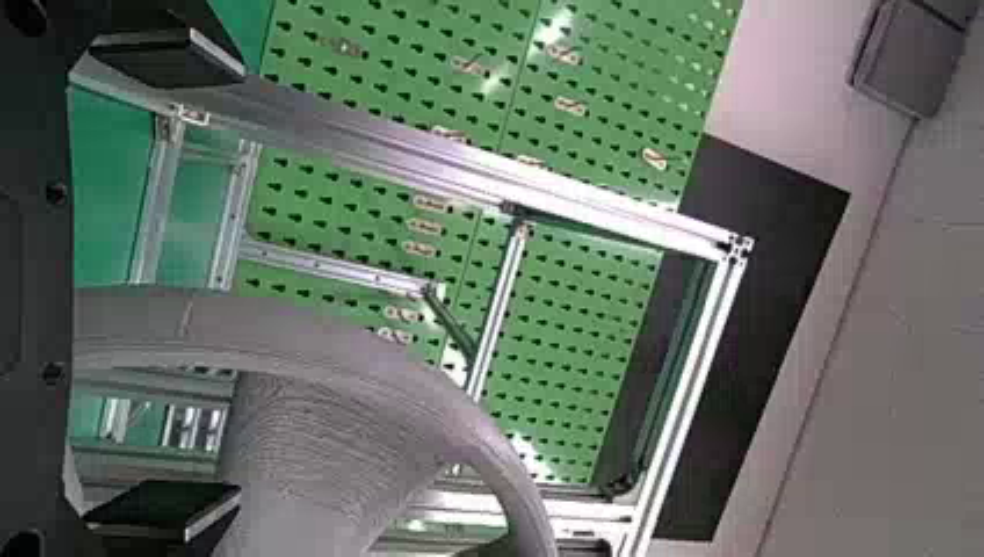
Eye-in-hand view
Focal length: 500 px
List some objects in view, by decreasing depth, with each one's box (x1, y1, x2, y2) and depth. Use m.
- gray wall box: [852, 0, 965, 118], 1.480 m
- black panel: [657, 137, 849, 541], 1.477 m
- black panel: [592, 253, 708, 494], 1.461 m
- green perforated panel: [237, 0, 740, 483], 1.155 m
- aluminum profile frame: [239, 234, 432, 299], 1.023 m
- aluminum profile frame: [209, 139, 262, 290], 0.956 m
- aluminum profile frame: [464, 220, 531, 402], 0.693 m
- aluminum profile frame: [130, 114, 186, 283], 0.535 m
- aluminum profile frame: [72, 58, 754, 557], 0.227 m

